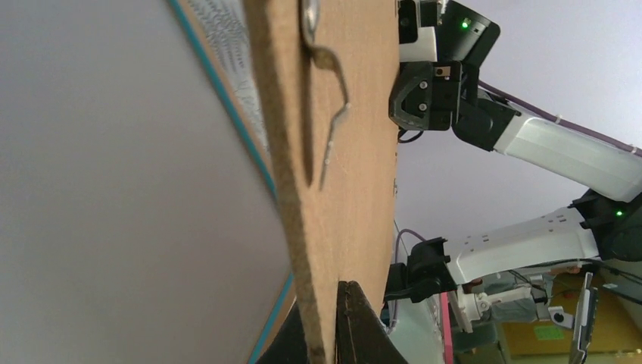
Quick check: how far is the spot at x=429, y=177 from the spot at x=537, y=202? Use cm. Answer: 25.8 cm.
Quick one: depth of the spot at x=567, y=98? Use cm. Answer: 67.3 cm.
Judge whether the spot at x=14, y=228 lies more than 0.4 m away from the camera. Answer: No.
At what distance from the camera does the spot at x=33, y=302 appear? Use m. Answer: 0.167 m.
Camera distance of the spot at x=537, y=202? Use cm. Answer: 78.1 cm.
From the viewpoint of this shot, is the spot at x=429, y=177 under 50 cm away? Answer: No.
